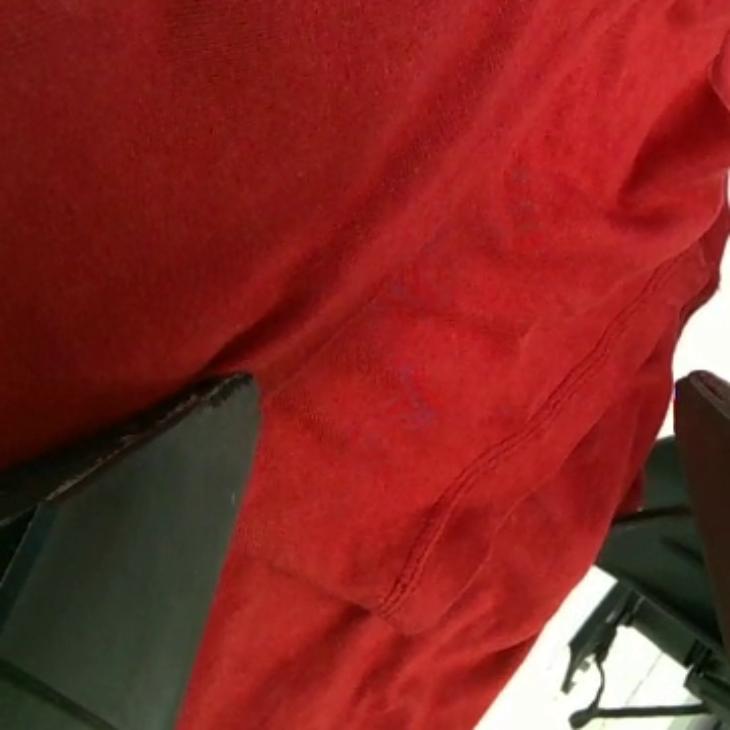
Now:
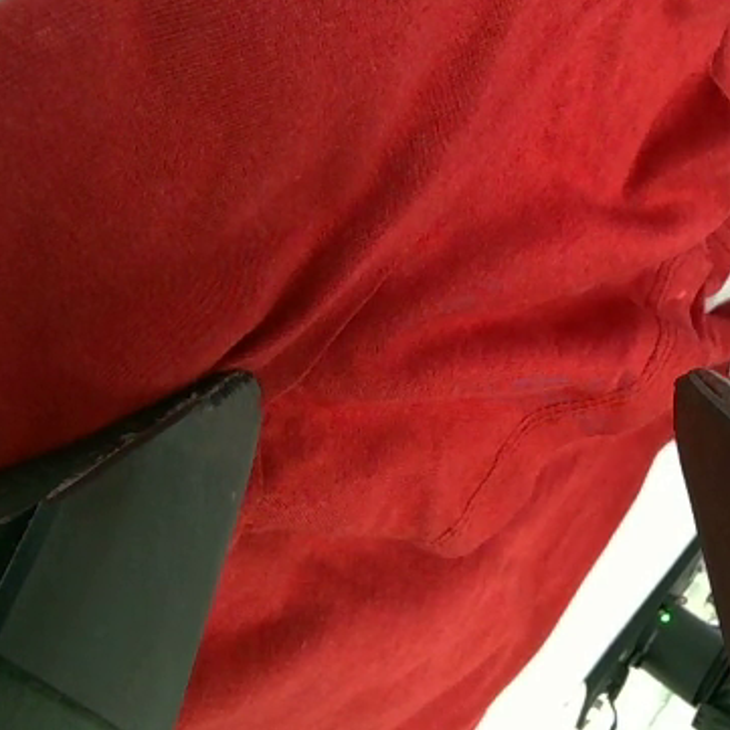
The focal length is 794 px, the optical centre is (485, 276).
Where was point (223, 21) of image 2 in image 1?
moved
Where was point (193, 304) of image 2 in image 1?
moved
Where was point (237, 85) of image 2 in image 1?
moved
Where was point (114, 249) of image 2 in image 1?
moved
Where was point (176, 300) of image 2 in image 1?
moved
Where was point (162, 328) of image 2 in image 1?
moved
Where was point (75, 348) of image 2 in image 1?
moved
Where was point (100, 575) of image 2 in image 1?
on the gripper
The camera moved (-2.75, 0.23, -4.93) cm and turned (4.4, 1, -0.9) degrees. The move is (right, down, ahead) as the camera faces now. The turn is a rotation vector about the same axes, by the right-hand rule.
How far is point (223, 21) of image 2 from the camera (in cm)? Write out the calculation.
In image 1: it moved, so can't triangulate
Depth by eye ~ 10.9 cm
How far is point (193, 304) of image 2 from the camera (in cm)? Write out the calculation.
In image 1: it moved, so can't triangulate
Depth by eye ~ 12.0 cm
